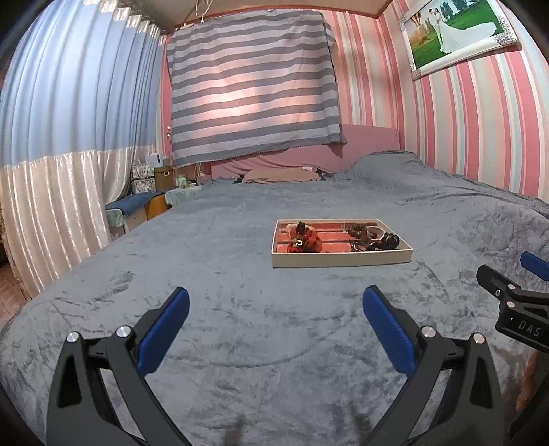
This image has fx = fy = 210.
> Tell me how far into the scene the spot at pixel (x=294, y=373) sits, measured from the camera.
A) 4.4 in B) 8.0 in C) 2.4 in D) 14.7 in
B
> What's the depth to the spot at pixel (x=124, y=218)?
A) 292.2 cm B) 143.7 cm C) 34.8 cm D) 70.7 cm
B
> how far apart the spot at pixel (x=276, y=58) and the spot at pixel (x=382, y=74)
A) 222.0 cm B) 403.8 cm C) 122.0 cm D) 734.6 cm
C
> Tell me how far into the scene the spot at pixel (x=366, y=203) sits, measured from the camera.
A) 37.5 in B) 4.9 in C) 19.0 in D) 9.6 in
A
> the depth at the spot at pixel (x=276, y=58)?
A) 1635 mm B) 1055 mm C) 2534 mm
A
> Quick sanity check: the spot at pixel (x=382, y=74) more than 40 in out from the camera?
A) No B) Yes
B
